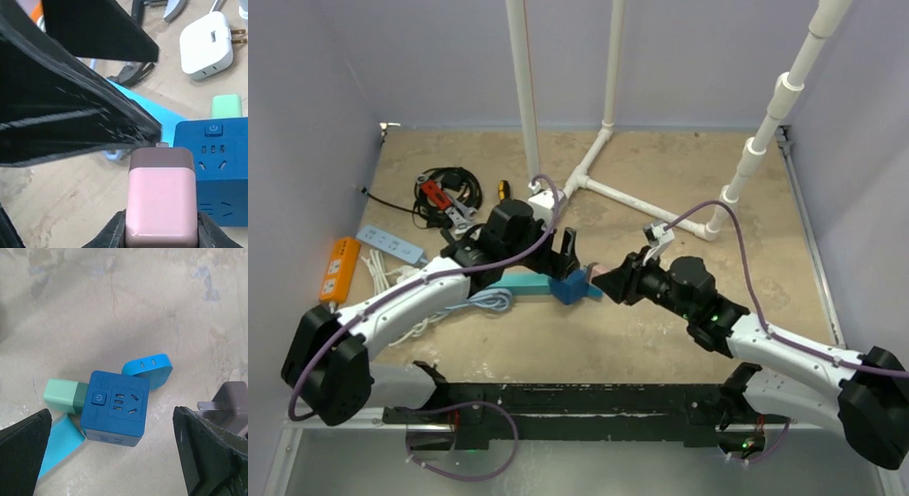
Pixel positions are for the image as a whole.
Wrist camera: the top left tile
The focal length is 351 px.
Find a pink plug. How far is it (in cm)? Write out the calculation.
Pixel: (161, 197)
Opposite edges: (125, 216), (197, 216)
Apparent size = 197 - 125 = 72 px
Physical size ≈ 2.5 cm
Depth = focal length · physical size / apparent size = 351 · 2.5 / 72 = 12.2 cm
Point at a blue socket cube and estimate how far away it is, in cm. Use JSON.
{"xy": [219, 167], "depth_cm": 23.5}
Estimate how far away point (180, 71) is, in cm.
40.0
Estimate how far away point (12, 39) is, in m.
0.125
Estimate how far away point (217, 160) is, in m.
0.238
